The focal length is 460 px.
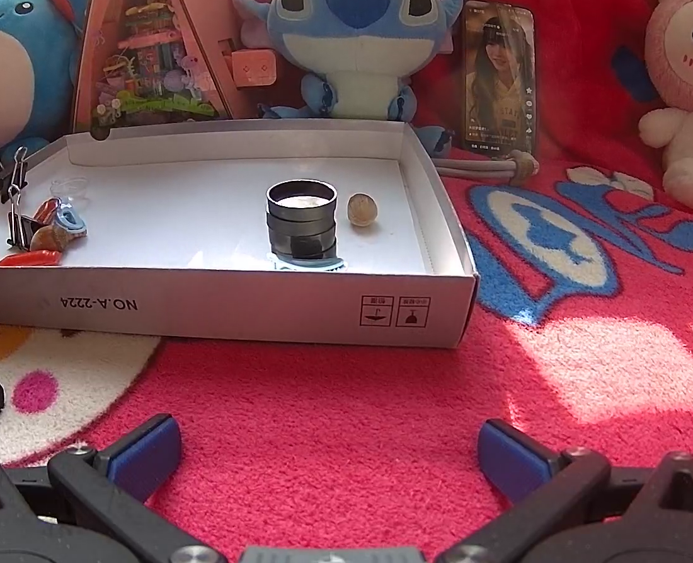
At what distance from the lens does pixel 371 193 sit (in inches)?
12.24

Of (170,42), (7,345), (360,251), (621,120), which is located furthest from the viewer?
(621,120)

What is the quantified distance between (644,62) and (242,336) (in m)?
0.497

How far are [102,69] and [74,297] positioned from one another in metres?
0.296

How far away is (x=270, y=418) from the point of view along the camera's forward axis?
0.155 m

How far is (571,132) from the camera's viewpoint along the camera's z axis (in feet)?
1.373

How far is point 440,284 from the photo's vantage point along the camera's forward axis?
17.1 centimetres

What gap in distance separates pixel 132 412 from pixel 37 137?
0.366m

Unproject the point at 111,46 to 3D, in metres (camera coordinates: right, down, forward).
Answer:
(-0.209, -0.216, 0.348)

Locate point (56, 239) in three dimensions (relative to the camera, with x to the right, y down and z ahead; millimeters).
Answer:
(-161, -25, 226)

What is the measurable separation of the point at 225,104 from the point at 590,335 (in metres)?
0.319

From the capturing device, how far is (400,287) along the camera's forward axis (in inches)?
6.72

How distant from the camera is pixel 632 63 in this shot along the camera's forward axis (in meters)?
0.401

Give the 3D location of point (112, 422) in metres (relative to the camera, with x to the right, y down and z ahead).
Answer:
(-0.083, 0.049, 0.147)

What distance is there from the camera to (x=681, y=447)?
5.49 inches

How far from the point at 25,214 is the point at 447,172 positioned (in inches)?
12.50

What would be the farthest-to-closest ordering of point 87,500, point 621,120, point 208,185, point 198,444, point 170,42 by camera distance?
1. point 621,120
2. point 170,42
3. point 208,185
4. point 198,444
5. point 87,500

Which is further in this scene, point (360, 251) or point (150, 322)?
point (360, 251)

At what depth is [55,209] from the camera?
9.99 inches

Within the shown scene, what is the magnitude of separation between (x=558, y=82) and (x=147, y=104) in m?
0.391

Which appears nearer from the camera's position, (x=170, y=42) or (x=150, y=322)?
(x=150, y=322)

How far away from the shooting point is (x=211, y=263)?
0.764 feet
